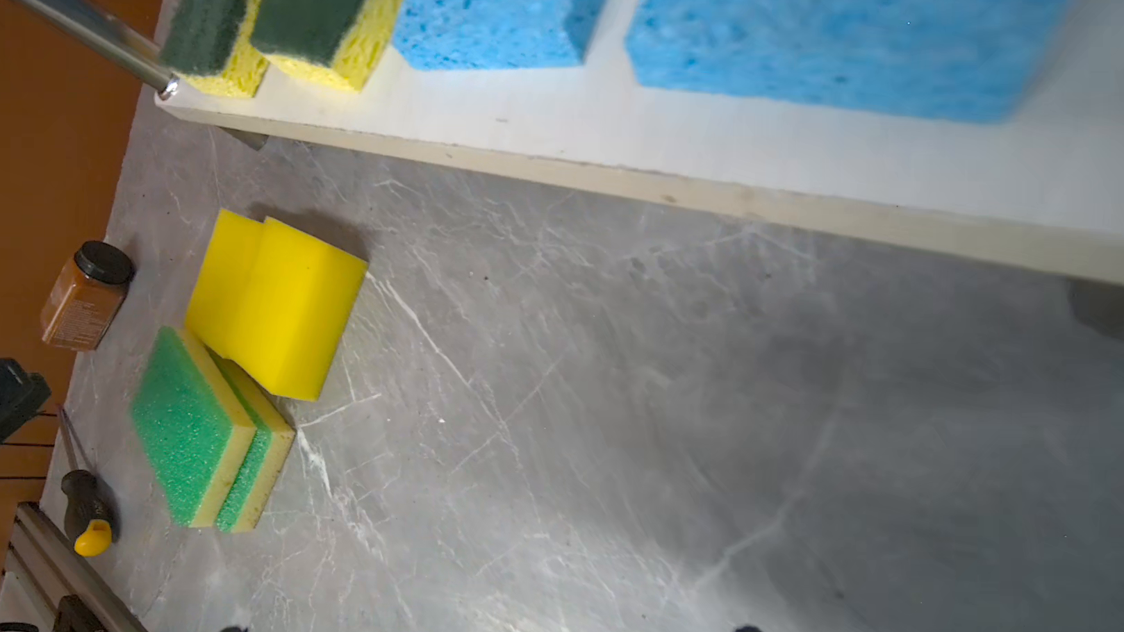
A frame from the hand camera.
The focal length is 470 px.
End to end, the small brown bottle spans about 4.4 in.
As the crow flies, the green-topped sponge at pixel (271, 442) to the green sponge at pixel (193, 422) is 1.8 in.
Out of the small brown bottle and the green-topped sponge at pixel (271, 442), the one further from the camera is the small brown bottle.
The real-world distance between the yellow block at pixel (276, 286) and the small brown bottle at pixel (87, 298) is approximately 12.7 in.
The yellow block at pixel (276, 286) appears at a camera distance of 10.7 in.
